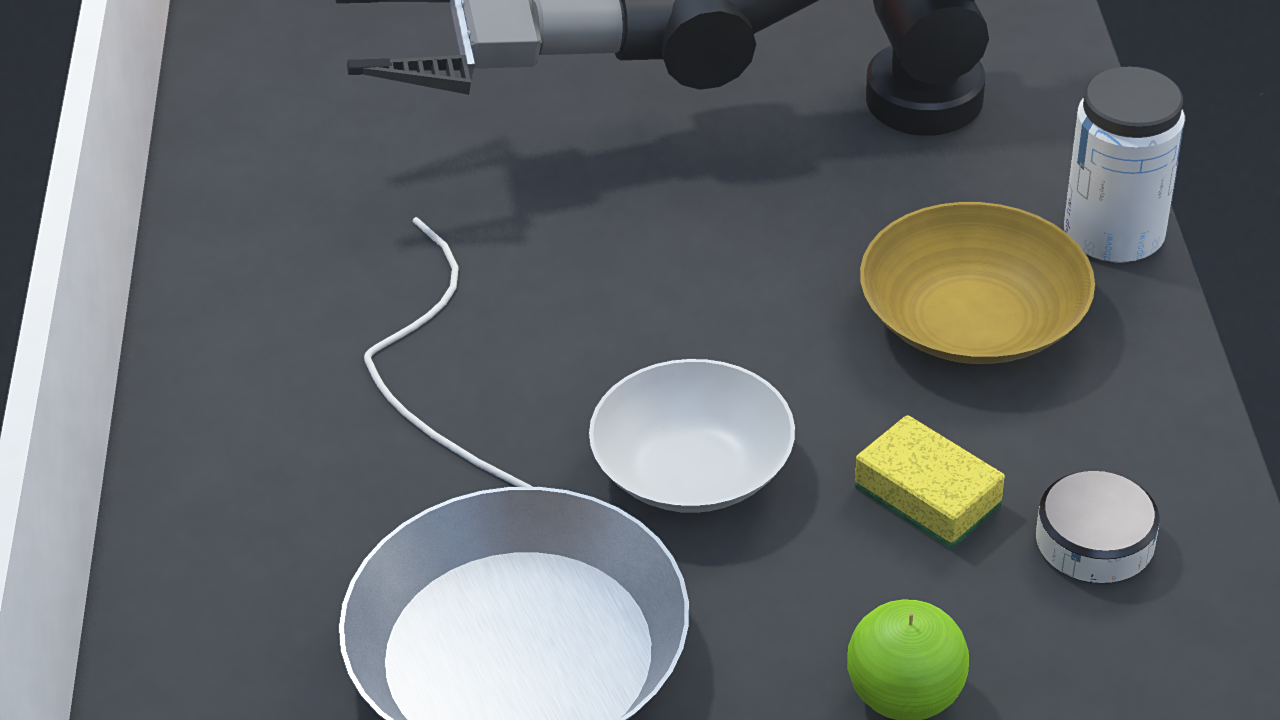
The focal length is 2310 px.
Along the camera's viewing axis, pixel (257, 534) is 5.6 ft out.
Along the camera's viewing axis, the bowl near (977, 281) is 6.2 ft out.
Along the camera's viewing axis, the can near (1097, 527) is 5.4 ft out.
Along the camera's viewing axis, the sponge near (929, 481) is 5.5 ft out.
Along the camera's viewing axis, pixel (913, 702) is 5.0 ft out.
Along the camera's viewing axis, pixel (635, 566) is 5.4 ft out.
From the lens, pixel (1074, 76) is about 6.8 ft away.
